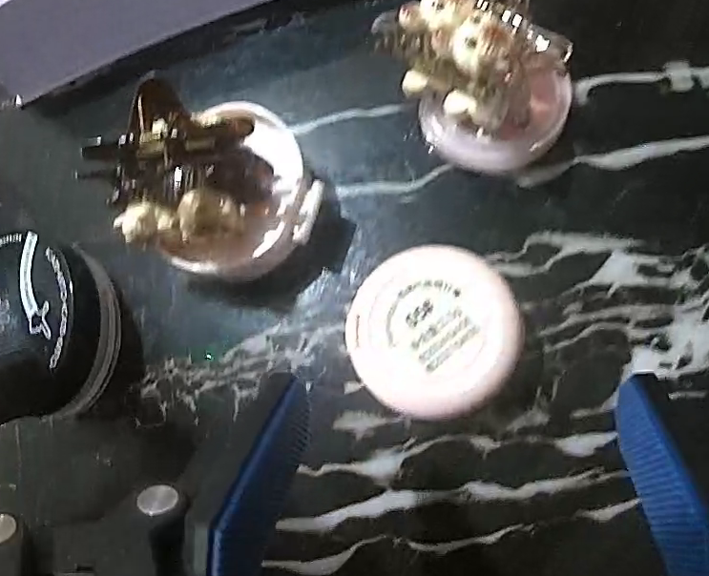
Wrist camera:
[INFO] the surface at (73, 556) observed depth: 2.9 in
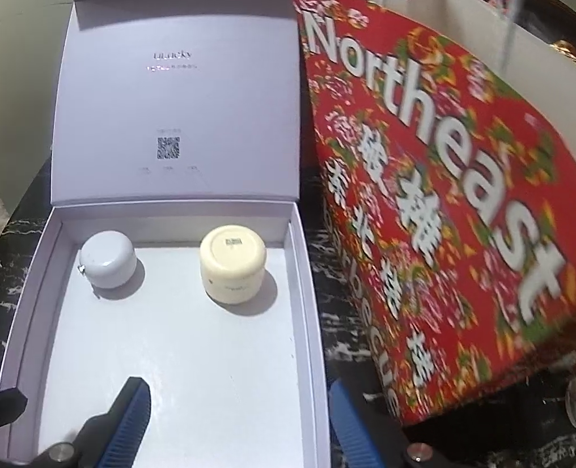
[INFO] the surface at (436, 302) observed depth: 6.5 in
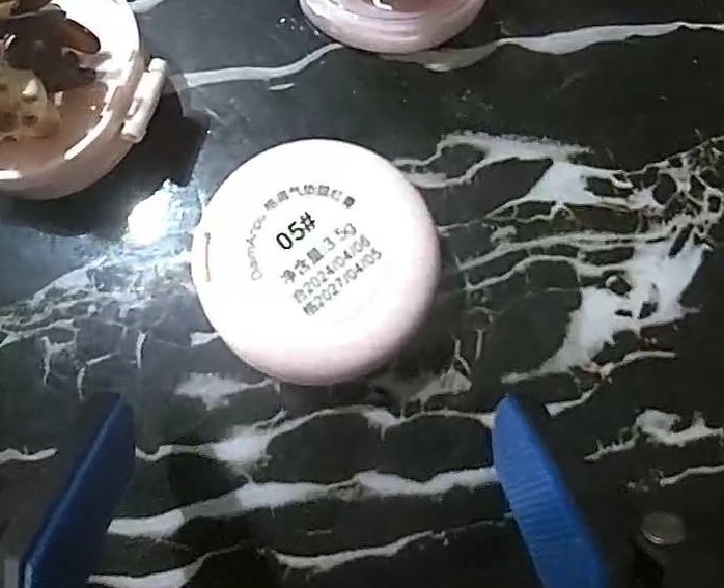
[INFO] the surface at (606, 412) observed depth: 5.5 in
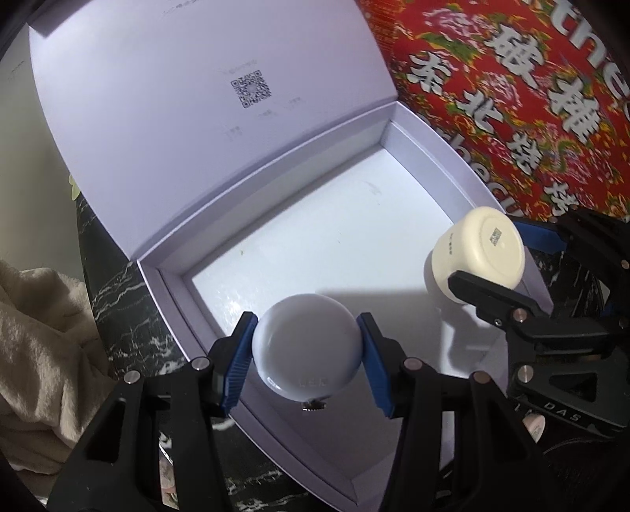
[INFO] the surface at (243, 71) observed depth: 4.1 in
